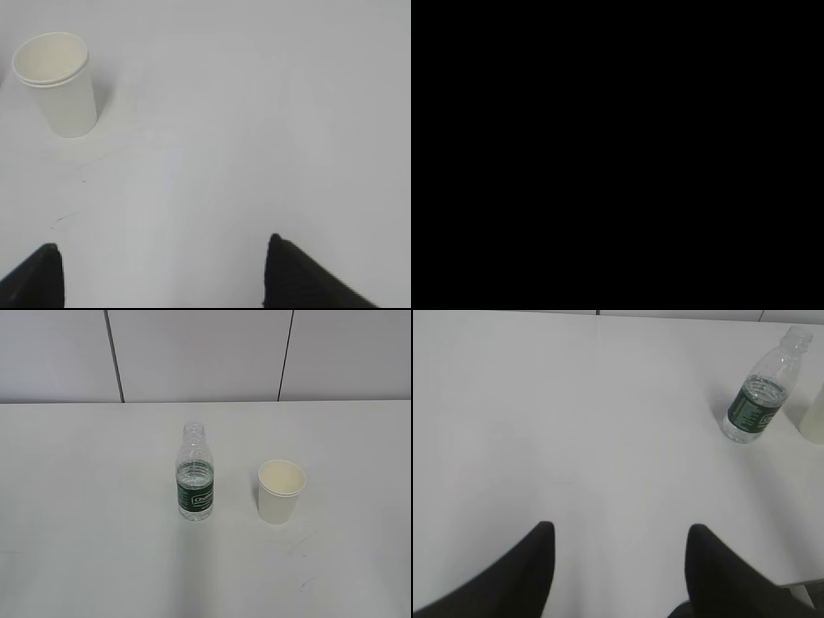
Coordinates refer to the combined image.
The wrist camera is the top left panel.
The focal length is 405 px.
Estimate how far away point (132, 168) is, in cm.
41.7
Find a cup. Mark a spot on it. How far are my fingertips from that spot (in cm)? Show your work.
Where the fingertips would meet: at (163, 268), depth ≈ 12.1 cm
Cup: at (58, 83), depth ≈ 36.5 cm
Ahead = object depth - fingertip depth = 36.5 - 12.1 = 24.4 cm
Right of the fingertips ≈ -9.6 cm
Down from the fingertips ≈ -11.5 cm
Straight-line distance = sqrt(ahead^2 + right^2 + down^2) = sqrt(24.4^2 + (-9.6)^2 + (-11.5)^2) = 28.6 cm
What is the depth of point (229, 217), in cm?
37.8
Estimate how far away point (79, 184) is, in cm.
40.9
